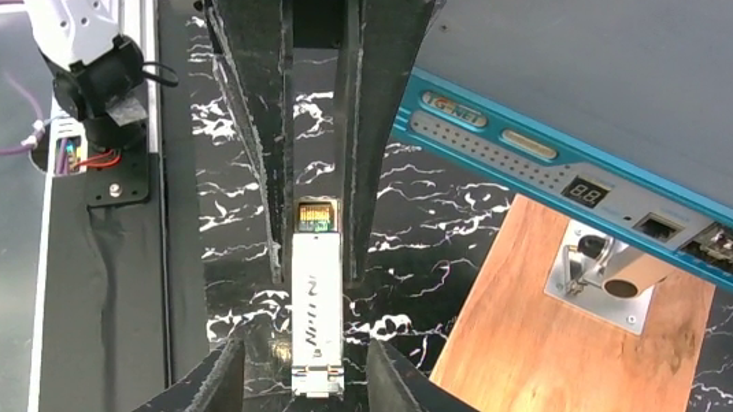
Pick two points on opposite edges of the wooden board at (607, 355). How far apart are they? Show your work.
Actual span ≈ 22.1 cm
Edge pixels: (471, 291), (689, 393)
Span in pixels = sqrt((689 - 471)^2 + (393 - 291)^2) = 241 px
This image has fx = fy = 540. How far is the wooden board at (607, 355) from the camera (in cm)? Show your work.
Distance from the camera = focal length * actual span / span in pixels = 540 * 22.1 / 241 = 49.5 cm
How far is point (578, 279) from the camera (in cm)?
54.1
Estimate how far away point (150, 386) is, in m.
0.509
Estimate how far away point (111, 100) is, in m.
0.549
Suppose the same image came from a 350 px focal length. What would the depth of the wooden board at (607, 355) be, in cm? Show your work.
Distance from the camera = focal length * actual span / span in pixels = 350 * 22.1 / 241 = 32.1 cm
